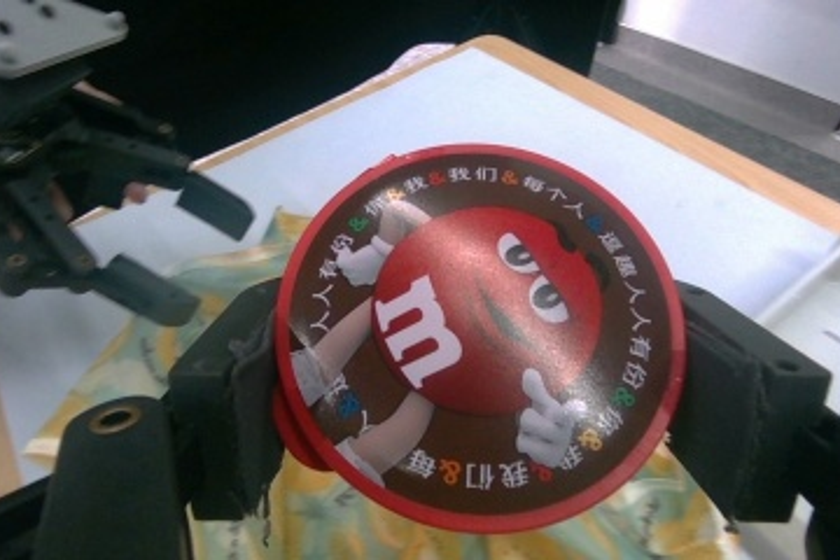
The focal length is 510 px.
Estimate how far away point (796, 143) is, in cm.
137.5
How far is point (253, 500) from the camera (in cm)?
7.4
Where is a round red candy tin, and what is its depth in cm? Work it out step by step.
Position in the image: (474, 334)
Opposite edges: (276, 338), (682, 338)
Size in pixels = 682 − 276 = 406 px
Actual size ≈ 6.6 cm
Depth = focal length × actual size / size in pixels = 510 × 6.6 / 406 = 8.3 cm
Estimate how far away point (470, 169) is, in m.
0.092
